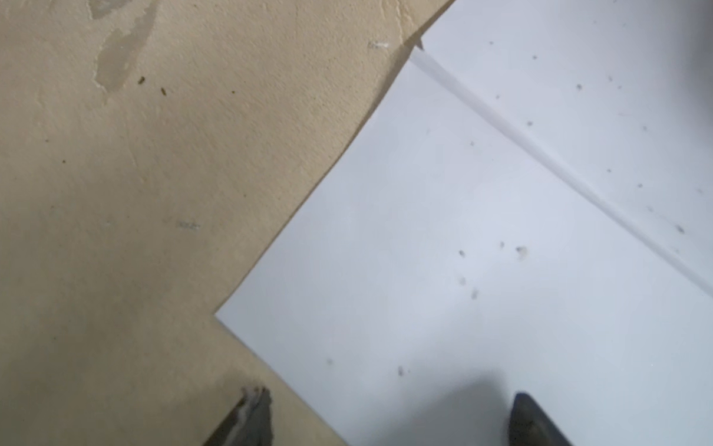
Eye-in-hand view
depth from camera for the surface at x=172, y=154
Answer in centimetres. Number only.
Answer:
12.2
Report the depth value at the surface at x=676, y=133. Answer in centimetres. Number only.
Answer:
10.5
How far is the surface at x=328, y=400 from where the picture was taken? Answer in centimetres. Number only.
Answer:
10.1
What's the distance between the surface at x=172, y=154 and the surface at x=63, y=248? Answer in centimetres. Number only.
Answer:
3.7
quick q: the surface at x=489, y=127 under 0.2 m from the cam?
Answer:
yes
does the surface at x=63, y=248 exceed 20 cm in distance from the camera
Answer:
no
